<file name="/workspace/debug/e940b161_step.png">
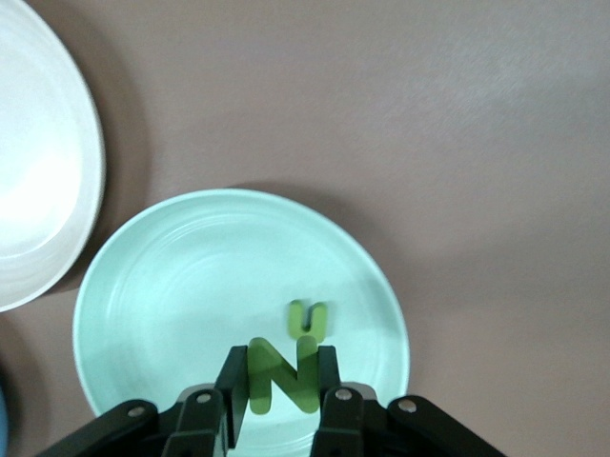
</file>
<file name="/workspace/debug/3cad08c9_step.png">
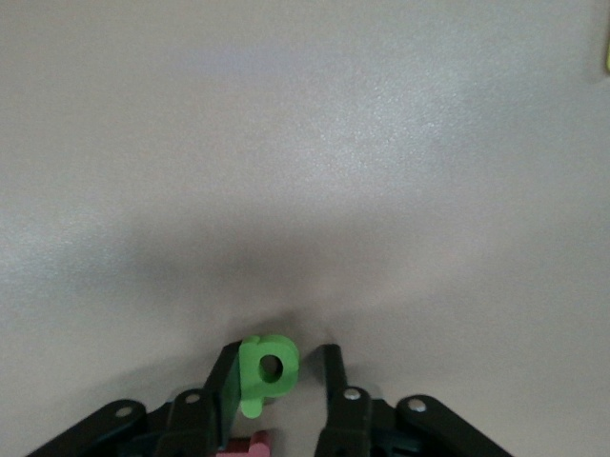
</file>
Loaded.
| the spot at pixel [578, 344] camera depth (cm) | 15.6 |
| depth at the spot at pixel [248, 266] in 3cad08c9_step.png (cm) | 15.1 |
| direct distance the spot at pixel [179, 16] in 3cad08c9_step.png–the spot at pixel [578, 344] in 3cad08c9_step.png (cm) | 21.1 |
